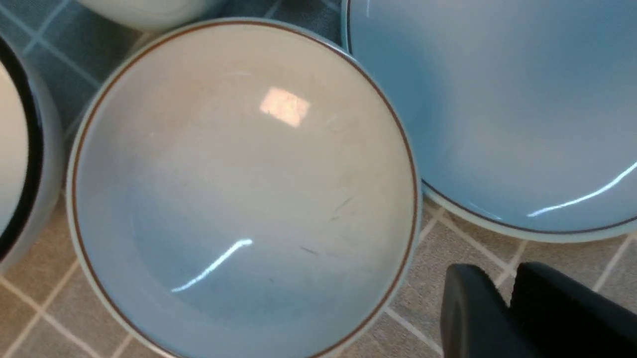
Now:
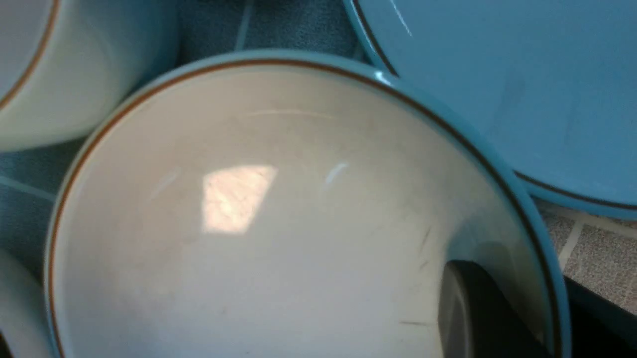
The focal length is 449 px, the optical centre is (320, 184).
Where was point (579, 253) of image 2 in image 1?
[429, 239]
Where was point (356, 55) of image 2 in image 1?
hidden
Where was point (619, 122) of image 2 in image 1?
[476, 159]
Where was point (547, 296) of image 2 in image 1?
on the gripper
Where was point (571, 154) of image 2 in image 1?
[442, 167]
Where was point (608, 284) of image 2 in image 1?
[441, 265]
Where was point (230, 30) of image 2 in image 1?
[260, 12]
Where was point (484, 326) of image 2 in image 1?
on the gripper
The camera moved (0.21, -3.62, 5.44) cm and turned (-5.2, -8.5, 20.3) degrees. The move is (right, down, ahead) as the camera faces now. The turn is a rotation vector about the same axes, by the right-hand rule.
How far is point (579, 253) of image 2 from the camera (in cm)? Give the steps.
Same point in image 1: (429, 239)
Lens distortion: small
Without the rotation = (429, 239) rotated by (5.2, 8.5, -20.3) degrees = (507, 145)
Shift in y = 145 - 253 = -108 px
Pixels from centre = 145 - 184 = -39 px
Depth = (focal length · move down - pixels from centre · move ahead) / shift = (449 · (-3.62) - (-39) · 5.44) / (-108) = (-1625.38 - (-212.16)) / (-108) = -1413.22 / (-108) = 13.1 cm
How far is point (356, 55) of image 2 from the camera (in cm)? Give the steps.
Same point in image 1: hidden, so can't triangulate
Estimated depth ≈ 13.1 cm
